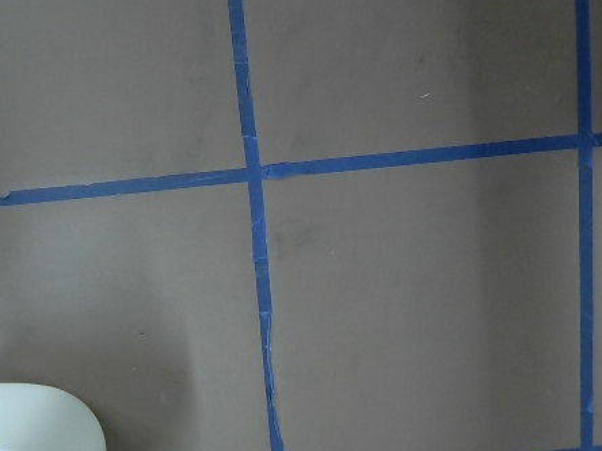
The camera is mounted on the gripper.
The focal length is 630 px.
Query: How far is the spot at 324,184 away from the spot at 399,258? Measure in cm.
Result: 7.7
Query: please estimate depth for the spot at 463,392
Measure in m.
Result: 0.480
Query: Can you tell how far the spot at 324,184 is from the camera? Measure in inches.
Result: 17.8
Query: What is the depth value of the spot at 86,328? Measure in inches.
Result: 17.6
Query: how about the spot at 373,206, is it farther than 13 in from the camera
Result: yes
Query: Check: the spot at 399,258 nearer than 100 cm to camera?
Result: yes
